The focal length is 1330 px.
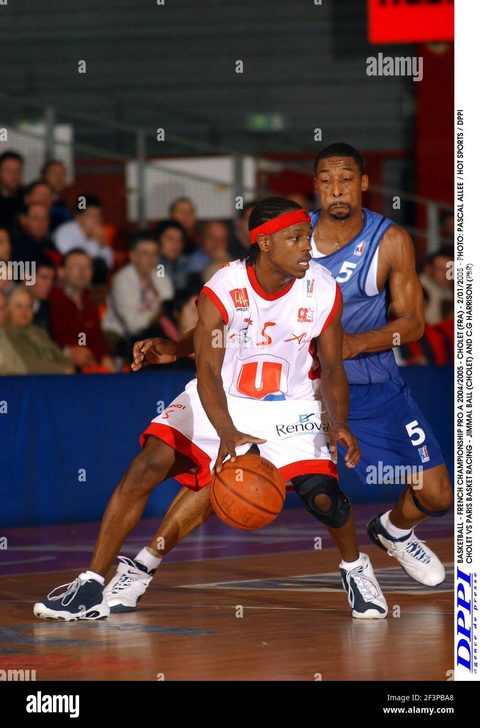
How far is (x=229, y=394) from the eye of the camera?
6449 mm

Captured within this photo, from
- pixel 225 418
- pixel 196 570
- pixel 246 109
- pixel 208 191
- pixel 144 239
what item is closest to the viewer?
pixel 225 418

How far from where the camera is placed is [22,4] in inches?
777

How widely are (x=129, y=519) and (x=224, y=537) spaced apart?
12.0ft

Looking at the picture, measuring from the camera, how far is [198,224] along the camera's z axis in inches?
640

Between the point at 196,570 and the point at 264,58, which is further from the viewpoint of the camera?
the point at 264,58

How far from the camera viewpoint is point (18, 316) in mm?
11109

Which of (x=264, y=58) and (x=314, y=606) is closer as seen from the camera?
(x=314, y=606)

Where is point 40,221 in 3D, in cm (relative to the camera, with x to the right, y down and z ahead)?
(-189, -135, 1259)

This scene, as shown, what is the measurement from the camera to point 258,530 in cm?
1045

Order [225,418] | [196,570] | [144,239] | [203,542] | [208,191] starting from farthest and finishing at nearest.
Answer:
[208,191] → [144,239] → [203,542] → [196,570] → [225,418]

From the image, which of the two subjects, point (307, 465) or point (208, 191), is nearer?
point (307, 465)

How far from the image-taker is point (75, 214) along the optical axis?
1401 cm

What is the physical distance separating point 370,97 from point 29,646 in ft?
50.3

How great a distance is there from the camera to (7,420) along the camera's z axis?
10297 millimetres

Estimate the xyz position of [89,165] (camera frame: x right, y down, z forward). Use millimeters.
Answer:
(-1960, -2587, 17297)

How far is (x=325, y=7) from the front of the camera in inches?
770

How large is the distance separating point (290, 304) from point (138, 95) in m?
14.0

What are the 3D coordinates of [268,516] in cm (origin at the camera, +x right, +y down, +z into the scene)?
(13, 67, 588)

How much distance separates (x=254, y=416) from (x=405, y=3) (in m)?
10.6

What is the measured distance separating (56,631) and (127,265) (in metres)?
6.83

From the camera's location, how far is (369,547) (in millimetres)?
9156

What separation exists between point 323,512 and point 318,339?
846mm
